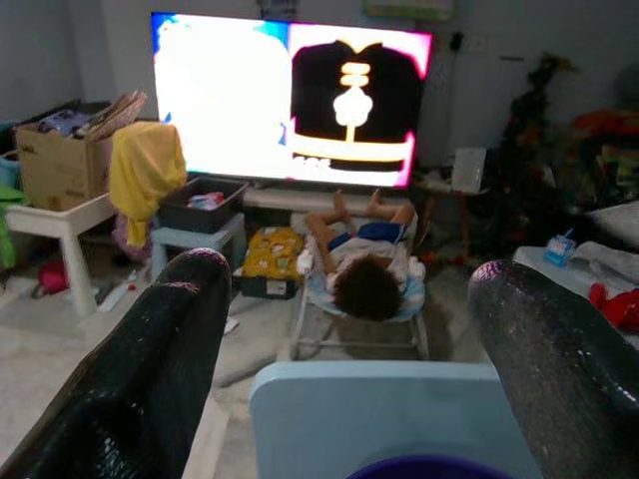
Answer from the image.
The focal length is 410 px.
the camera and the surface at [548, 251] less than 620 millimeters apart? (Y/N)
N
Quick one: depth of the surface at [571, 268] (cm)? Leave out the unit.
102.8
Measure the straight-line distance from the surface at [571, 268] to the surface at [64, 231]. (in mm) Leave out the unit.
1485
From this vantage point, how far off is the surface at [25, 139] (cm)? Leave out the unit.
131.0
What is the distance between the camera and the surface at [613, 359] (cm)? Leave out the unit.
6.3
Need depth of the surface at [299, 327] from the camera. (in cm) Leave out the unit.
127.9
